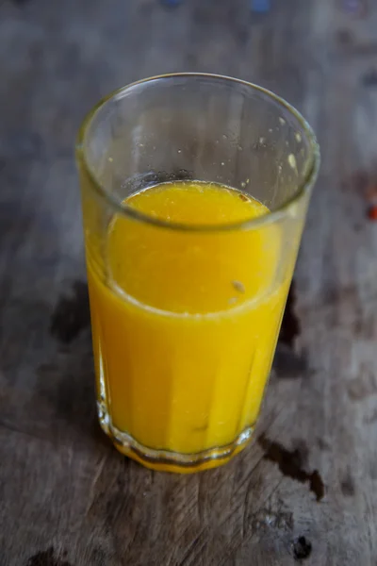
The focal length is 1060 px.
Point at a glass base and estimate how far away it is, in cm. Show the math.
Location: (168, 456)
Opposite edges: (104, 431), (237, 452)
Apparent size = sqrt((237 - 104)**2 + (452 - 431)**2) = 135 px
Actual size ~ 5.0 cm
Depth = focal length * actual size / apparent size = 1060 * 5.0 / 135 = 39.3 cm
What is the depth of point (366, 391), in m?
0.415
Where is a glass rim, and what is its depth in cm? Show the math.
Location: (204, 227)
Opposite edges: (75, 150), (317, 171)
Apparent size = sqrt((317 - 75)**2 + (171 - 150)**2) = 243 px
Actual size ~ 7.3 cm
Depth = focal length * actual size / apparent size = 1060 * 7.3 / 243 = 31.8 cm
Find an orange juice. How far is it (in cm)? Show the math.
Location: (186, 317)
Opposite edges: (169, 467), (200, 184)
Apparent size = sqrt((200 - 169)**2 + (467 - 184)**2) = 285 px
Actual size ~ 9.3 cm
Depth = focal length * actual size / apparent size = 1060 * 9.3 / 285 = 34.6 cm
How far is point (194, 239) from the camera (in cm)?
31.6
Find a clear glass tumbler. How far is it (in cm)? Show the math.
Location: (161, 260)
Opposite edges: (172, 470), (204, 76)
Apparent size = sqrt((204 - 172)**2 + (470 - 76)**2) = 395 px
Actual size ~ 13.3 cm
Depth = focal length * actual size / apparent size = 1060 * 13.3 / 395 = 35.7 cm
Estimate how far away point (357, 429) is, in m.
0.403
